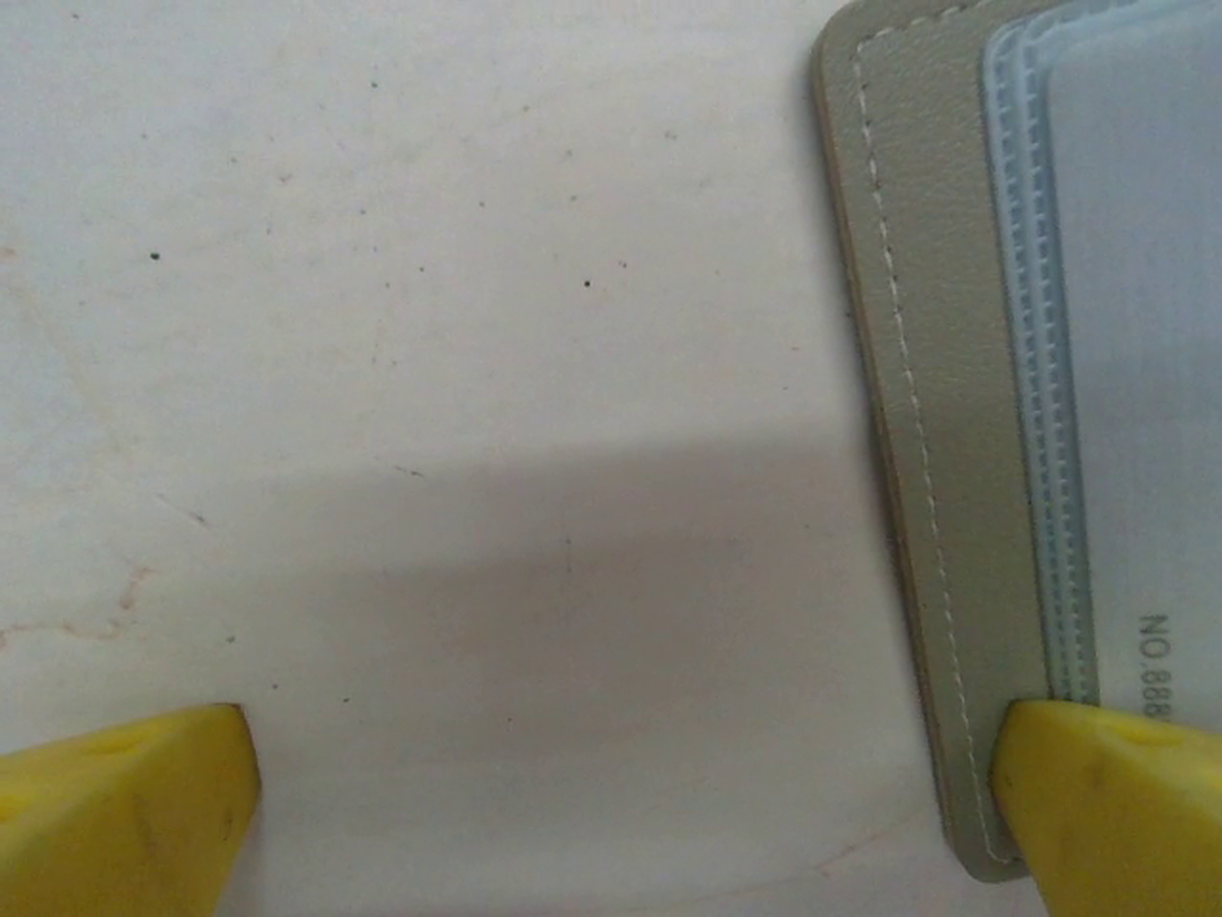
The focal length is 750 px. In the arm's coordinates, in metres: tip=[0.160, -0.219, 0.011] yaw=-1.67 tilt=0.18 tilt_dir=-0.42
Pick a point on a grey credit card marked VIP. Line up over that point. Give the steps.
Grey credit card marked VIP: pixel (1100, 90)
Where the gripper would land: (624, 737)
Error right in the image ≈ 0.042 m
Error up in the image ≈ 0.073 m
Image right, in the arm's axes = (cos(yaw), sin(yaw)) = (cos(-1.67), sin(-1.67)) = (-0.099, -0.995)
Image up, in the arm's axes = (-sin(yaw), cos(yaw)) = (0.995, -0.099)
Move = error right × image right + error up × image up = 0.042 × (-0.099, -0.995) + 0.073 × (0.995, -0.099) = (0.068, -0.049) m
Target = tip + move = (0.160, -0.219) + (0.068, -0.049) = (0.228, -0.268) m
Distance to move = √(0.068² + (-0.049)²) = 0.084 m
Lined up before moving (within 0.02 m)? 0.084 ≥ 0.02, so no
